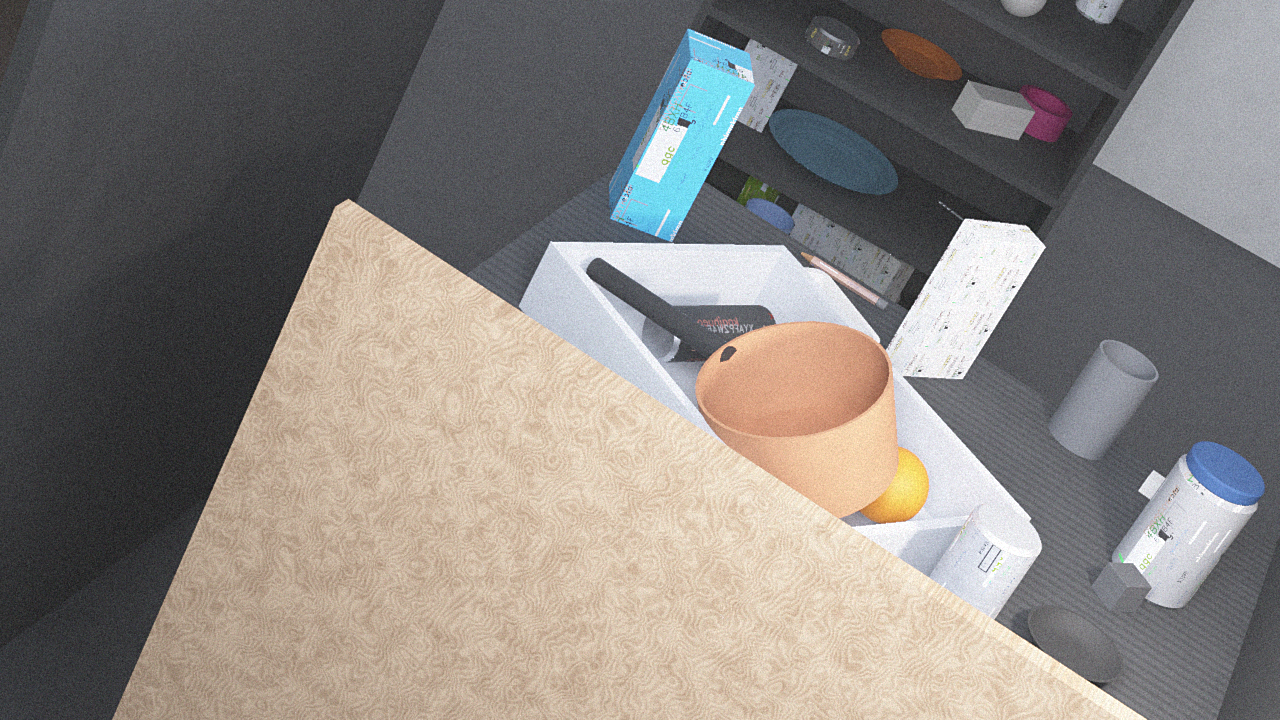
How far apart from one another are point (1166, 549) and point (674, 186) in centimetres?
60.2

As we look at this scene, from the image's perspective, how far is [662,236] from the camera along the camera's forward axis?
93.56 inches

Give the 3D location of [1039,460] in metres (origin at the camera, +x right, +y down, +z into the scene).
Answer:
(0.403, 0.101, 2.346)

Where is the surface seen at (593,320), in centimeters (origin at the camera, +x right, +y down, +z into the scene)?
(-4.1, -3.5, 206.9)

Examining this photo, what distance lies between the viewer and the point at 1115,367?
2341mm

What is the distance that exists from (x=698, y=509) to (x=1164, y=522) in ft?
2.134

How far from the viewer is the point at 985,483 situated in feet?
6.919

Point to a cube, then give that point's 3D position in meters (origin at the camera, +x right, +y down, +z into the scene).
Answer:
[1151,484], at (0.523, 0.127, 2.376)

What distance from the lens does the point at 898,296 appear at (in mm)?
4059

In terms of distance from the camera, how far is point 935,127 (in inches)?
145.02

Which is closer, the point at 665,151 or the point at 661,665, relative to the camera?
the point at 661,665

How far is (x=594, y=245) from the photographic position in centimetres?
214.2

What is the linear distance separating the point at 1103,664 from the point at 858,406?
1.039 ft

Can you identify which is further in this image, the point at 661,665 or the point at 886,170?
the point at 886,170

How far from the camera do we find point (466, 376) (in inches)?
68.57

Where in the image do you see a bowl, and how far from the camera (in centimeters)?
(1075, 643), 208.7 centimeters

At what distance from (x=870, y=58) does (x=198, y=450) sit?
1.519m

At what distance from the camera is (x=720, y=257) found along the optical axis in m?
2.248

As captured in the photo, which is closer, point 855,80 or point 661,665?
point 661,665
